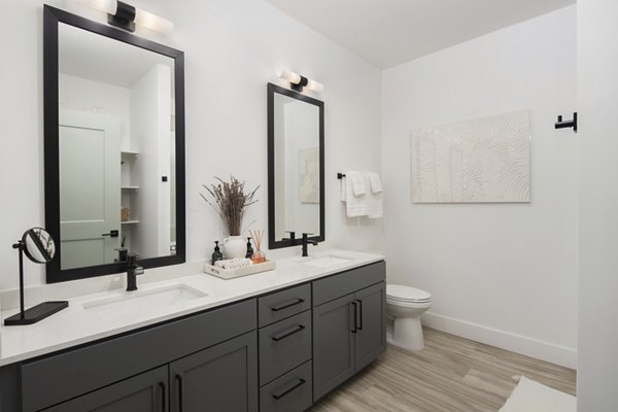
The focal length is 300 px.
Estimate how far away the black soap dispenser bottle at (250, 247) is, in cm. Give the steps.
Opposite edges: (250, 237), (248, 258)
Real size ≈ 13.8 cm
Size in the image = √((250 − 248)² + (258 − 237)²) = 21 px
Distance from the camera = focal length × real size / size in the image = 300 × 13.8 / 21 = 197.1 cm
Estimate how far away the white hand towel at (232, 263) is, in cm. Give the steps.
Opposite edges: (213, 265), (251, 261)
Real size ≈ 22.0 cm
Size in the image = √((251 − 213)² + (265 − 261)²) = 38 px
Distance from the camera = focal length × real size / size in the image = 300 × 22.0 / 38 = 173.7 cm
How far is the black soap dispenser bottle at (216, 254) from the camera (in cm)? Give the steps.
Opposite edges: (216, 240), (213, 265)
Real size ≈ 14.8 cm
Size in the image = √((216 − 213)² + (265 − 240)²) = 25 px
Distance from the camera = focal length × real size / size in the image = 300 × 14.8 / 25 = 177.6 cm
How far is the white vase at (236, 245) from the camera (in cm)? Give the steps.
Opposite edges: (222, 247), (246, 247)
Real size ≈ 14.9 cm
Size in the image = 246 − 222 = 24 px
Distance from the camera = focal length × real size / size in the image = 300 × 14.9 / 24 = 186.2 cm
